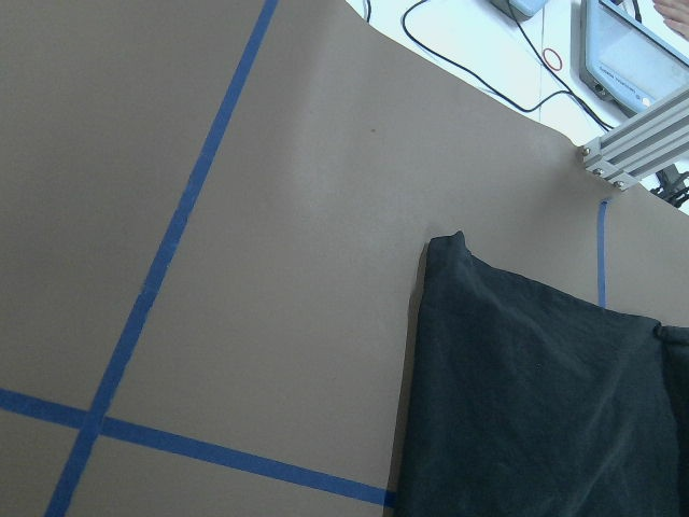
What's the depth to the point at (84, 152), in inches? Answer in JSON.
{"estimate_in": 12.8}
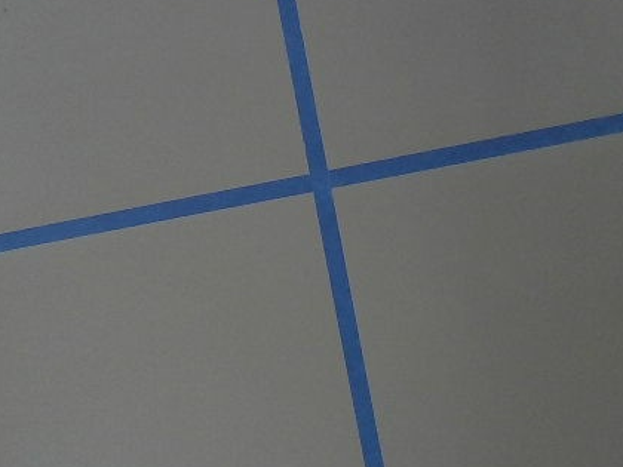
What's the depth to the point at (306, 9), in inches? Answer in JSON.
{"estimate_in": 15.0}
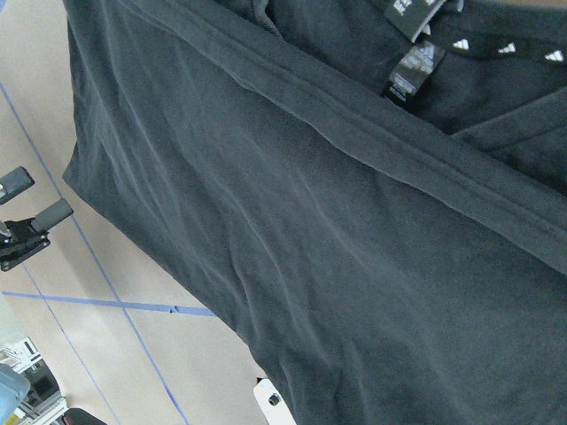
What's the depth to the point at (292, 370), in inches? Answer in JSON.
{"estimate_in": 14.5}
